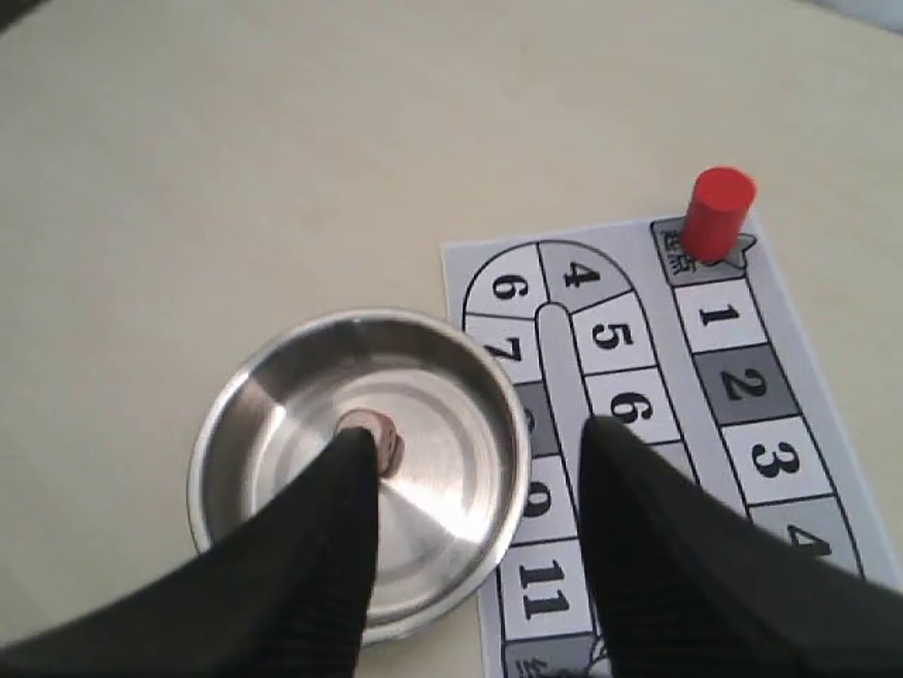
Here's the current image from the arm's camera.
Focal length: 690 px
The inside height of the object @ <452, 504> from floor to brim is 1.7in.
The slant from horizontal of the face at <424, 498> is 1°.
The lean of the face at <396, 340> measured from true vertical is 9°.
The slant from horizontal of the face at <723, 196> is 2°.
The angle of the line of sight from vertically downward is 28°.
